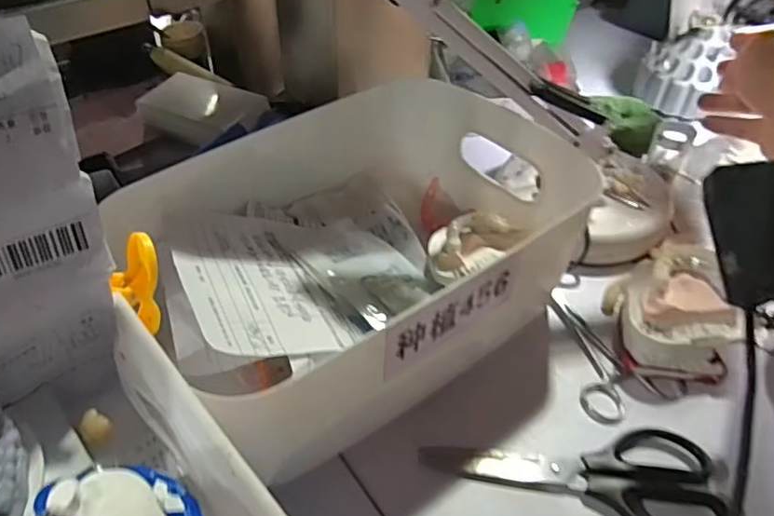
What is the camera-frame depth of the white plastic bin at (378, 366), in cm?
41.5
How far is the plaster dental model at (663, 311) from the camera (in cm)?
39.9
